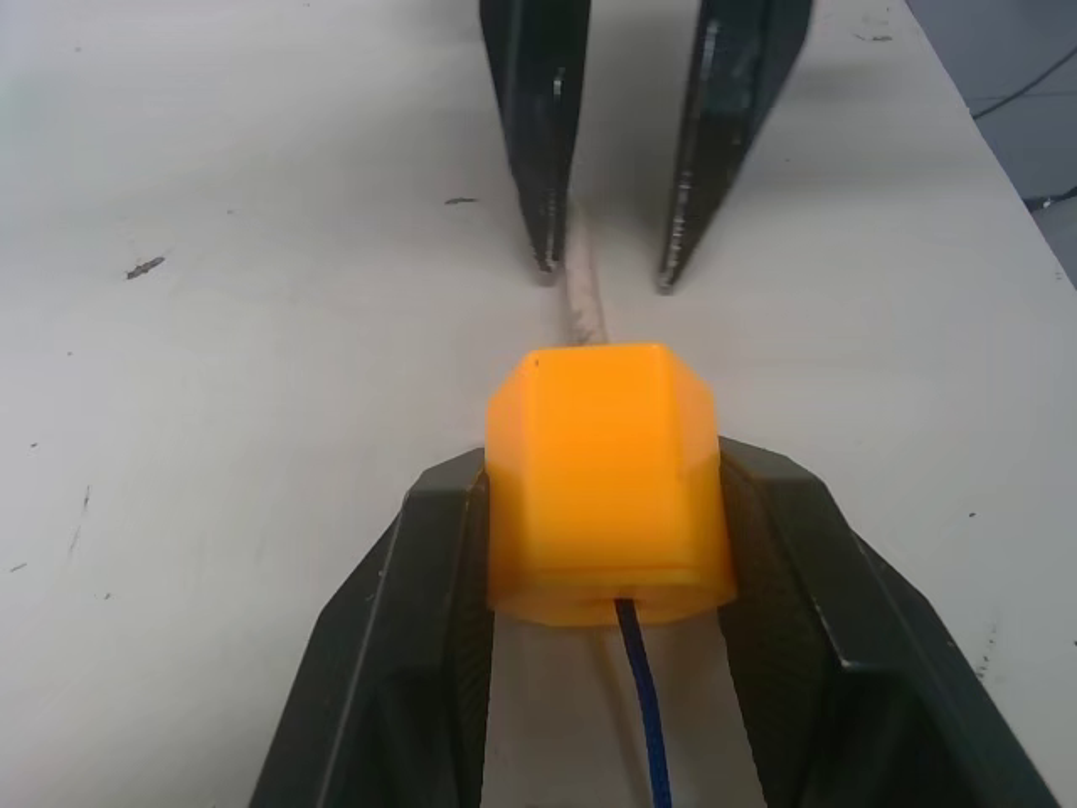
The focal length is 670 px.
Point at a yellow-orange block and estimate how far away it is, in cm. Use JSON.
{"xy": [599, 433], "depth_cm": 8.1}
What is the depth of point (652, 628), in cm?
9.1
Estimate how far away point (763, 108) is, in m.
0.098
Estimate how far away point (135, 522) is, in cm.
10.3
